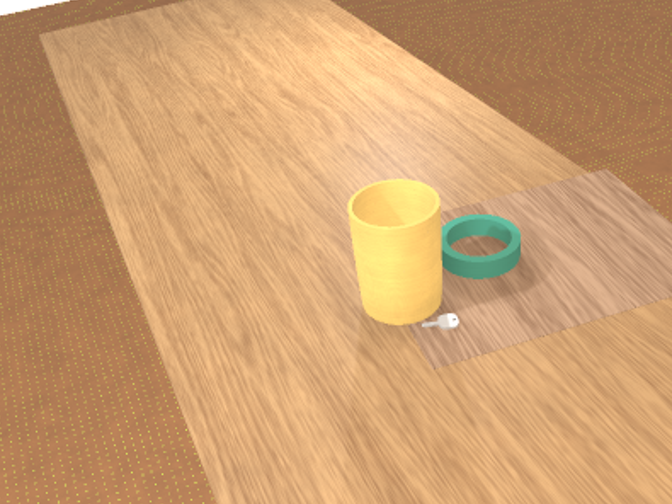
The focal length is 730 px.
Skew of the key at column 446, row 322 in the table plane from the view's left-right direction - 4 deg
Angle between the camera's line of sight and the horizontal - 35 deg
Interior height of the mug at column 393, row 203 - 0.122 meters
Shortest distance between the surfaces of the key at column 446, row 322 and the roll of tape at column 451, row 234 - 0.068 meters
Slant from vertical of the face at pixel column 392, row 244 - 0 deg
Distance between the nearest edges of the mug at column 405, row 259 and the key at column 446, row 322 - 0.007 meters
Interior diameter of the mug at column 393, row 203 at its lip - 0.085 meters
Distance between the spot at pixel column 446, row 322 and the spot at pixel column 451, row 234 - 0.147 meters
